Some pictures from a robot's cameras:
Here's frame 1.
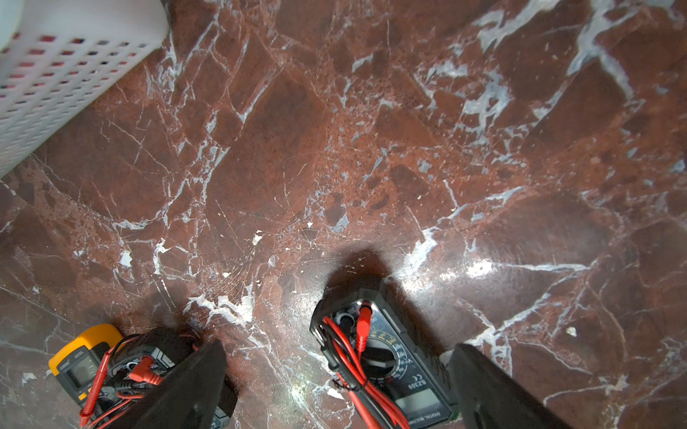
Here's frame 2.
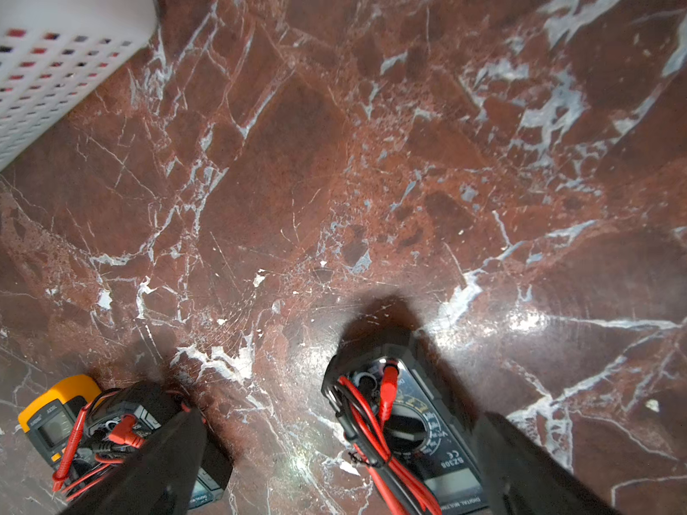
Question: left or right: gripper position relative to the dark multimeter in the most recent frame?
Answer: right

